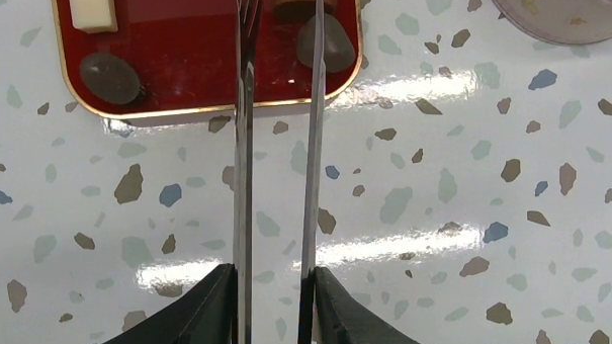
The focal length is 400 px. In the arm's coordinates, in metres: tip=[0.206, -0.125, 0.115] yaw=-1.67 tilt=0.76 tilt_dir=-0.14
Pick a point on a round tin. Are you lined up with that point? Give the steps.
Round tin: pixel (558, 2)
Spot straight below the gripper: (273, 234)
Error right in the image ≈ 0.155 m
Error up in the image ≈ 0.131 m
Image right, in the arm's axes = (cos(yaw), sin(yaw)) = (cos(-1.67), sin(-1.67)) = (-0.099, -0.995)
Image up, in the arm's axes = (-sin(yaw), cos(yaw)) = (0.995, -0.099)
Move = error right × image right + error up × image up = 0.155 × (-0.099, -0.995) + 0.131 × (0.995, -0.099) = (0.115, -0.167) m
Goal = tip + move = (0.206, -0.125) + (0.115, -0.167) = (0.321, -0.292) m
Distance to move = √(0.115² + (-0.167)²) = 0.203 m
Lined up (within 0.02 m)? 0.203 ≥ 0.02, so no
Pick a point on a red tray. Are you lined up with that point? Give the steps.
Red tray: pixel (177, 20)
Spot straight below the gripper: (273, 234)
Error right in the image ≈ -0.057 m
Error up in the image ≈ 0.129 m
Image right, in the arm's axes = (cos(yaw), sin(yaw)) = (cos(-1.67), sin(-1.67)) = (-0.099, -0.995)
Image up, in the arm's axes = (-sin(yaw), cos(yaw)) = (0.995, -0.099)
Move = error right × image right + error up × image up = -0.057 × (-0.099, -0.995) + 0.129 × (0.995, -0.099) = (0.134, 0.044) m
Goal = tip + move = (0.206, -0.125) + (0.134, 0.044) = (0.340, -0.081) m
Distance to move = √(0.134² + 0.044²) = 0.141 m
Lined up (within 0.02 m)? 0.141 ≥ 0.02, so no
